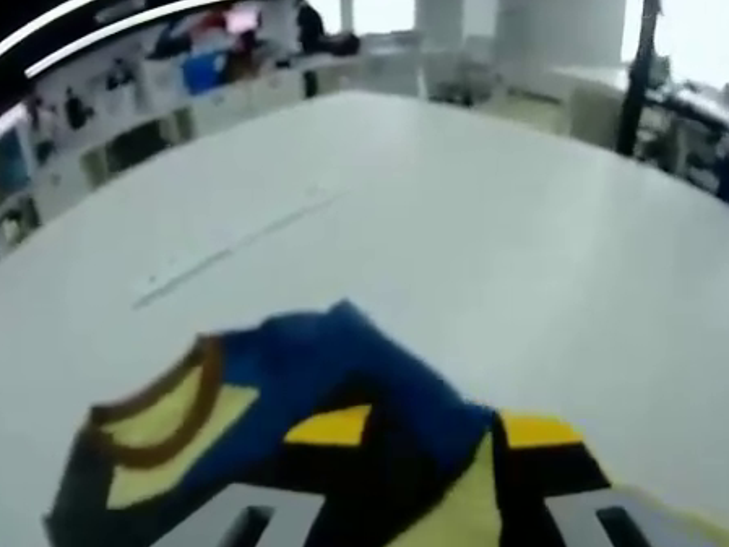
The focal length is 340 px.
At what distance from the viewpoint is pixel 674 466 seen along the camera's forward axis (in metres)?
0.124

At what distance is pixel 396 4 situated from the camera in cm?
378.0

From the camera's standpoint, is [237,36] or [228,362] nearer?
[228,362]

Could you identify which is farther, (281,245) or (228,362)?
(281,245)

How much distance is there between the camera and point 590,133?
1.656 metres

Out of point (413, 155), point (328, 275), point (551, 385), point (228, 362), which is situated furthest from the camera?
point (413, 155)

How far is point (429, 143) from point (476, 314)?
1.283 ft

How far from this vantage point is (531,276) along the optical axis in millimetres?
279

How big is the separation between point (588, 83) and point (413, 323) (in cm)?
209.3

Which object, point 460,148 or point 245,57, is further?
point 245,57

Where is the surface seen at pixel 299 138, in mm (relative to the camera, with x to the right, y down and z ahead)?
(-138, -266, 650)

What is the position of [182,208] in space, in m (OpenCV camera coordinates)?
(-0.284, -0.095, 0.473)

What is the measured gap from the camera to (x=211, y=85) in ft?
6.117

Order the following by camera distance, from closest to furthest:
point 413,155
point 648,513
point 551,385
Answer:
point 648,513 < point 551,385 < point 413,155

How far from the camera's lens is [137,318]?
0.298 m

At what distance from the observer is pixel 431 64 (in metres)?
2.872

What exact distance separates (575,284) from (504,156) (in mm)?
301

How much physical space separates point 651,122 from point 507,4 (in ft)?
10.617

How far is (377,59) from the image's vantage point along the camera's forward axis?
7.289ft

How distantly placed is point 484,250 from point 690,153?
6.431 feet

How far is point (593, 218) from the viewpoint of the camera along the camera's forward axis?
0.337 m

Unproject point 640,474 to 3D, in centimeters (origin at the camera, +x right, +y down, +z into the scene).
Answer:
(15.8, 12.6, 13.1)

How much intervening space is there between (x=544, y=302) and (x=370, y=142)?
0.440 metres
